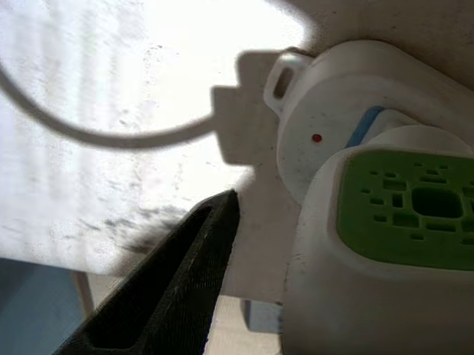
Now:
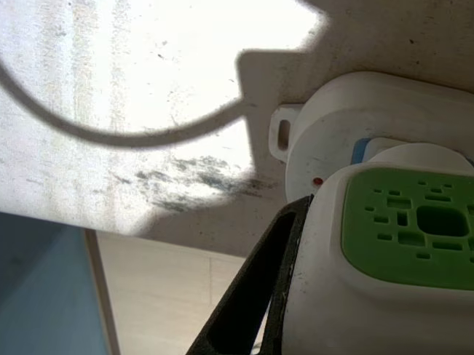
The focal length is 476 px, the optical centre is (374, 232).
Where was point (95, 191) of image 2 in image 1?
[67, 237]
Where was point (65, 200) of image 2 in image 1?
[40, 245]
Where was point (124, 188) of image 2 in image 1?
[94, 234]
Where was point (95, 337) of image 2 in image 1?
out of view
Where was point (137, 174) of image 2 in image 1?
[105, 222]
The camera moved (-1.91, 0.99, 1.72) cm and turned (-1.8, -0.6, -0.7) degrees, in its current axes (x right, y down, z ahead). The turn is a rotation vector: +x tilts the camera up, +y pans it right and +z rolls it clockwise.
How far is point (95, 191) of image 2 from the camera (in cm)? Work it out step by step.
Match in image 1: (67, 237)
Lens distortion: small
Without the rotation = (67, 237) rotated by (1.8, 0.6, 0.7) degrees = (74, 218)
Shift in y = 218 − 191 = 27 px
Pixels from centre = 218 − 232 = -14 px
Depth = (focal length × move down − pixels from centre × move ahead) / shift = (476 × 0.99 − (-14) × 1.72) / 27 = (471.24 − (-24.08)) / 27 = 495.32 / 27 = 18.3 cm
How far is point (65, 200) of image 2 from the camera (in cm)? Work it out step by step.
Match in image 1: (40, 245)
Lens distortion: small
Without the rotation = (40, 245) rotated by (1.8, 0.6, 0.7) degrees = (47, 226)
Shift in y = 226 − 200 = 26 px
Pixels from centre = 226 − 232 = -6 px
Depth = (focal length × move down − pixels from centre × move ahead) / shift = (476 × 0.99 − (-6) × 1.72) / 26 = (471.24 − (-10.32)) / 26 = 481.56 / 26 = 18.5 cm
